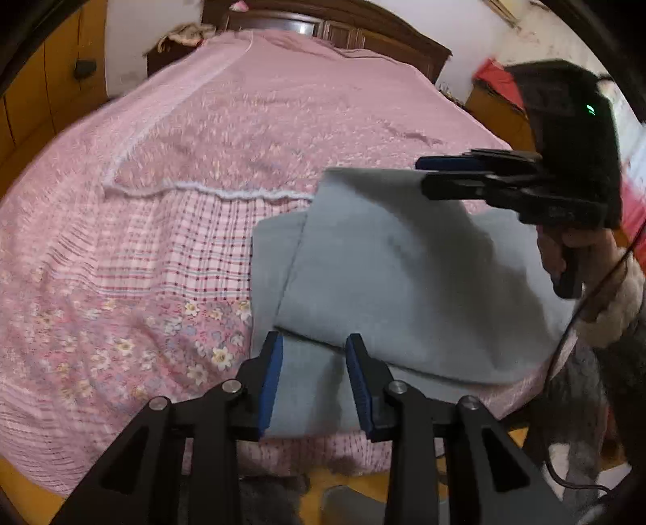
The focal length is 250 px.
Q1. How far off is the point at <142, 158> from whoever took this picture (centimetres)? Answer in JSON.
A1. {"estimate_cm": 14.3}

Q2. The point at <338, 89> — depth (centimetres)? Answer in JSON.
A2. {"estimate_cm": 31.3}

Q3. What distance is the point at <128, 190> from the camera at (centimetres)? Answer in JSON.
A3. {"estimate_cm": 12.5}

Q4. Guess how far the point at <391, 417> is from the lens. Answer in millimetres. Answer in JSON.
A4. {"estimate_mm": 64}

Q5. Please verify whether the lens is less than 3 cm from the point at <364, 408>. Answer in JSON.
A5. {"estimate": false}

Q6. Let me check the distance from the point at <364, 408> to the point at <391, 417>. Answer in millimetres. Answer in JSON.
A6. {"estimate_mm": 10}

